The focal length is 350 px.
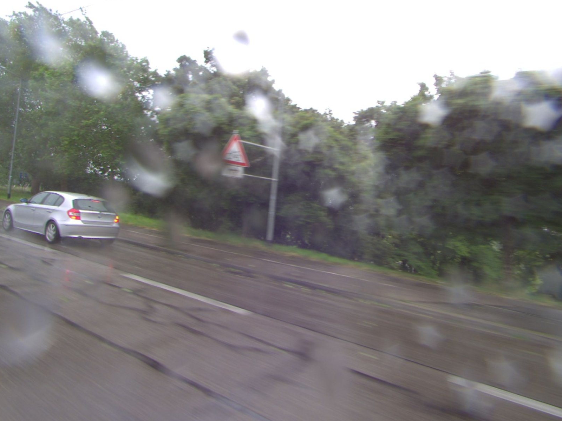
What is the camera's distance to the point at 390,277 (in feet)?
32.8

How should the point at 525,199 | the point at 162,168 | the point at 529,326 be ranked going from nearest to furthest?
1. the point at 529,326
2. the point at 525,199
3. the point at 162,168

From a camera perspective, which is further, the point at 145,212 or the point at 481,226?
the point at 145,212

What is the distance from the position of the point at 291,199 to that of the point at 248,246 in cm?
255

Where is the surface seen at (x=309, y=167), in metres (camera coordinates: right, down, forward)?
(1.14, -1.61, 13.58)

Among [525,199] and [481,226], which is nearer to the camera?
[525,199]

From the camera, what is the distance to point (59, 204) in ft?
33.8

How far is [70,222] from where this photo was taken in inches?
368

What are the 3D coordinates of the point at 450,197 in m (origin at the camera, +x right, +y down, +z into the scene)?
(4.96, -0.37, 9.92)

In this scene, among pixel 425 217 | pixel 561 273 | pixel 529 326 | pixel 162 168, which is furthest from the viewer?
pixel 561 273

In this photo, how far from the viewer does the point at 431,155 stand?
9274 mm

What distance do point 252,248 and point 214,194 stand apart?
3.66m

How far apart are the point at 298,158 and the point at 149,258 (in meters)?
6.54

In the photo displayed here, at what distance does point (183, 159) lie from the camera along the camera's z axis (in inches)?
650

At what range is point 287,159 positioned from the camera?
46.8 feet

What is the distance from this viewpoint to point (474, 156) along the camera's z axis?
8814mm

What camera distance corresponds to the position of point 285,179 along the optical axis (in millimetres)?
14135

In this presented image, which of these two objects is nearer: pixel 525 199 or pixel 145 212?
pixel 525 199

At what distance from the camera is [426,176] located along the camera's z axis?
10322mm

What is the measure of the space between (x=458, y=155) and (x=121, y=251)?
32.1ft

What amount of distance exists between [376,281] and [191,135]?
898 cm

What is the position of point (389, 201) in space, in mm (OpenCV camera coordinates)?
(3885, -296, 12230)

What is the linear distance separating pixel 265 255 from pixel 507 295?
7206 millimetres
